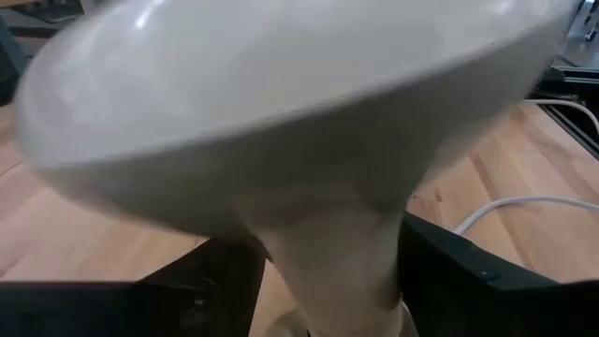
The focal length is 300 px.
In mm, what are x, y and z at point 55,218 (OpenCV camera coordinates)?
(-201, 38, 244)

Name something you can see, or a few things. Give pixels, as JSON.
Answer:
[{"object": "lightbulb", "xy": [282, 140]}]

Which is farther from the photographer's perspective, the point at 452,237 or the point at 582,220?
the point at 582,220

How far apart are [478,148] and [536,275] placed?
0.33m

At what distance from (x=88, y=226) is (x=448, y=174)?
1.072 feet

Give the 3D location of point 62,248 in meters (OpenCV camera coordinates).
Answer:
(-0.177, 0.057, 0.221)

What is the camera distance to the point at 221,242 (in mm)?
77

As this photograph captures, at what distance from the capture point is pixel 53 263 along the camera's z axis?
211 mm

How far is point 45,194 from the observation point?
26.6 cm

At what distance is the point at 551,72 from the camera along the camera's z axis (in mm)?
470

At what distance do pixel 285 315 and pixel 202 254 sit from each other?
0.14 metres

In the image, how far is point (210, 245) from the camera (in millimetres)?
74

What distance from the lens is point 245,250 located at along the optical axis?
0.08 metres

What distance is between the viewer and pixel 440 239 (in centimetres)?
7.9

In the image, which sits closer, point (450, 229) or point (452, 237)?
point (452, 237)

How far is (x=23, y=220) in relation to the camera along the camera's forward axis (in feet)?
0.79

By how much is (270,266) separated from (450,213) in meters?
0.16

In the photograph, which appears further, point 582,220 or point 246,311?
point 582,220
